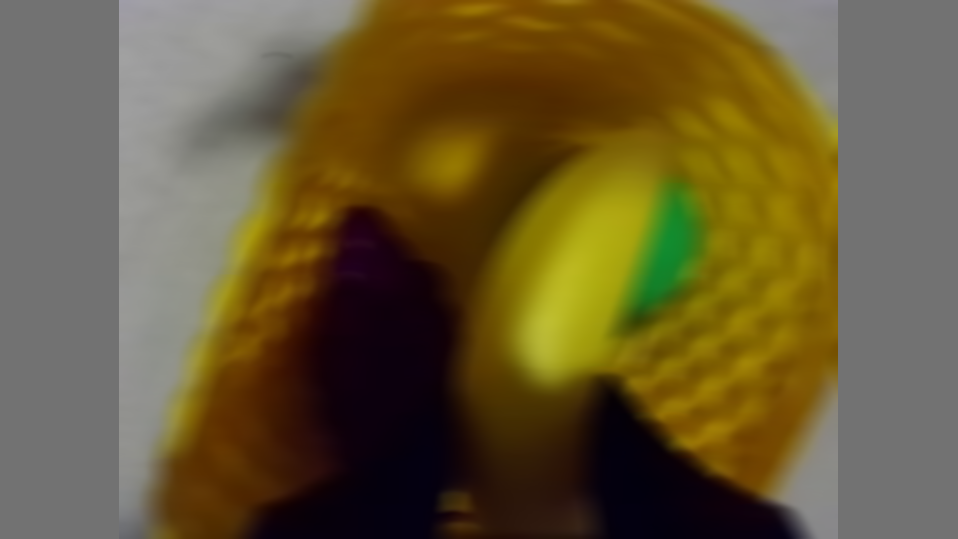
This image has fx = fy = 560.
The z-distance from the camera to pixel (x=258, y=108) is 8 inches.
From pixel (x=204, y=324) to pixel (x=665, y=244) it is 7 inches.
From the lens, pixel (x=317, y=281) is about 7 inches away.
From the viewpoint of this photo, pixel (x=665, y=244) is 7 inches away.
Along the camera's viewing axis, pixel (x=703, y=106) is 7 inches out.
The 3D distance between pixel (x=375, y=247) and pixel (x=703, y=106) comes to 5 inches.
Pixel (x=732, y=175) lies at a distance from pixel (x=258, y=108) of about 7 inches.
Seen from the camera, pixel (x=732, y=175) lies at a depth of 8 inches.
